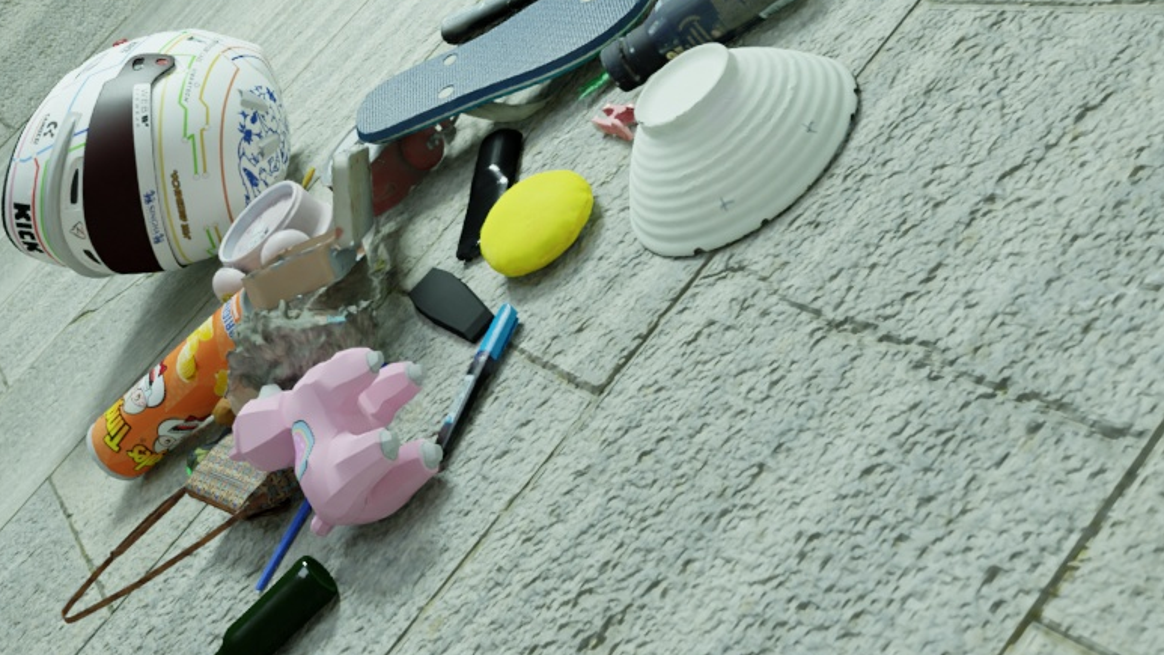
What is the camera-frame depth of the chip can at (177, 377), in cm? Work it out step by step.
Opposite edges: (89, 445), (245, 305)
Real span across the view: about 17.7 cm
Apparent span = sqrt((245 - 89)^2 + (445 - 305)^2) = 210 px
Focal length: about 1380 px
Depth = focal length * real span / apparent span = 1380 * 17.7 / 210 = 116.3 cm
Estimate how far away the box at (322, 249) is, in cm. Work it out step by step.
Opposite edges: (367, 146), (252, 309)
Real span across the view: about 16.2 cm
Apparent span = sqrt((367 - 252)^2 + (309 - 146)^2) = 199 px
Depth = focal length * real span / apparent span = 1380 * 16.2 / 199 = 112.3 cm
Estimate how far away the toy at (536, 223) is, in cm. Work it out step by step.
Opposite edges: (490, 267), (581, 175)
Real span across the view: about 9.4 cm
Apparent span = sqrt((581 - 490)^2 + (267 - 175)^2) = 129 px
Depth = focal length * real span / apparent span = 1380 * 9.4 / 129 = 100.6 cm
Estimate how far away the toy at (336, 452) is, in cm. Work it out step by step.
Opposite edges: (231, 458), (420, 369)
Real span across the view: about 13.9 cm
Apparent span = sqrt((420 - 231)^2 + (458 - 369)^2) = 209 px
Depth = focal length * real span / apparent span = 1380 * 13.9 / 209 = 91.8 cm
